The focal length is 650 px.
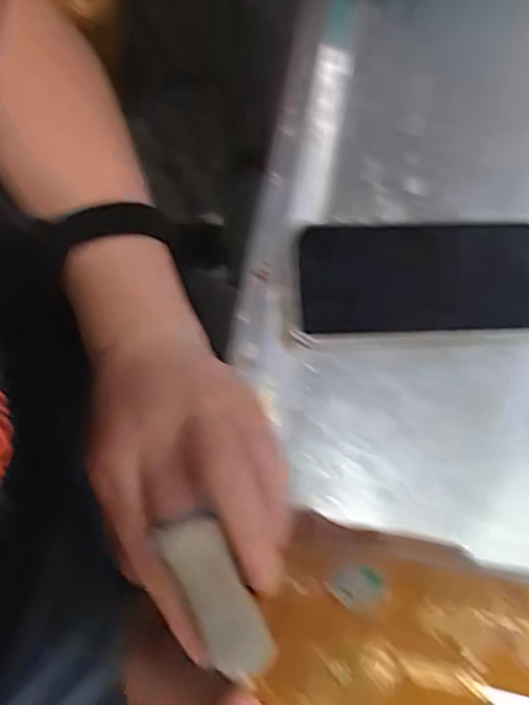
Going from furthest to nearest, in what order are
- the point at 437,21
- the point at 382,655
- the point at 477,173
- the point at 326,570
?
the point at 437,21, the point at 477,173, the point at 326,570, the point at 382,655

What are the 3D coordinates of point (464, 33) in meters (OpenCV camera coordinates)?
(0.172, -0.273, 0.548)

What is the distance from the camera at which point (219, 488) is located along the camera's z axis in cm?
24.9

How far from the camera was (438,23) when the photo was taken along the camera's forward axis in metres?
0.543

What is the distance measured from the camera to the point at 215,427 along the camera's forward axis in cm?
25.8

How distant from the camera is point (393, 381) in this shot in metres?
0.367

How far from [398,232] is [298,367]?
100 millimetres

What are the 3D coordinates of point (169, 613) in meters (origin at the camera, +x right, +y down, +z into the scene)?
(-0.035, 0.097, 0.246)

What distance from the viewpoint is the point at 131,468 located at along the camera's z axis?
0.844ft

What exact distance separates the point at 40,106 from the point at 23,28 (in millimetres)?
38

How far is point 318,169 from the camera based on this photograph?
1.344 ft

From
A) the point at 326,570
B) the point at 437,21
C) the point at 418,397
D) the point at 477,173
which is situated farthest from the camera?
the point at 437,21

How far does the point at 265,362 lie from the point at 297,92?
0.571 ft

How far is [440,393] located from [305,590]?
0.528 ft

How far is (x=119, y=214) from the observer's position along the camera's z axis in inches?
13.80

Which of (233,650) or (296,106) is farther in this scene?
(296,106)

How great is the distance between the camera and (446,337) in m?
0.368

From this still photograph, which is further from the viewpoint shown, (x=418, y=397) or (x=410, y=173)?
(x=410, y=173)

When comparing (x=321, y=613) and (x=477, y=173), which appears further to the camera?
(x=477, y=173)

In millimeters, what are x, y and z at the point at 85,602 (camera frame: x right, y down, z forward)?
(-93, 131, 350)

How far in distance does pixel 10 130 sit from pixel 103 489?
0.220 metres

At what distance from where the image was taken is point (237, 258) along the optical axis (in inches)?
31.24

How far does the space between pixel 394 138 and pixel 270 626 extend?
309 millimetres
